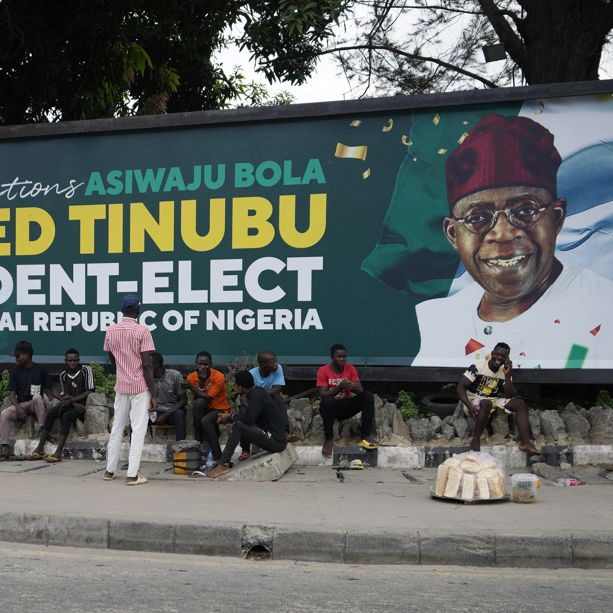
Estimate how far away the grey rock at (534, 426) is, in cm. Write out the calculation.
Edge pixels: (532, 408), (535, 438)
True size ≈ 33.4 cm
Apparent size = √((535 - 532)² + (438 - 408)²) = 30 px
Focal length ≈ 740 px
Depth = focal length × true size / apparent size = 740 × 33.4 / 30 = 823.9 cm
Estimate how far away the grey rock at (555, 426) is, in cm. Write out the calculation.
Edge pixels: (553, 409), (554, 440)
True size ≈ 33.0 cm
Apparent size = √((554 - 553)² + (440 - 409)²) = 31 px
Depth = focal length × true size / apparent size = 740 × 33.0 / 31 = 787.7 cm
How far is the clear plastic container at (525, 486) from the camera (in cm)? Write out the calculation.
Edge pixels: (525, 473), (525, 503)
True size ≈ 25.2 cm
Apparent size = 503 - 473 = 30 px
Depth = focal length × true size / apparent size = 740 × 25.2 / 30 = 621.6 cm
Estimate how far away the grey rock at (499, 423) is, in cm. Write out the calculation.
Edge pixels: (500, 408), (501, 436)
True size ≈ 30.7 cm
Apparent size = √((501 - 500)² + (436 - 408)²) = 28 px
Depth = focal length × true size / apparent size = 740 × 30.7 / 28 = 811.4 cm
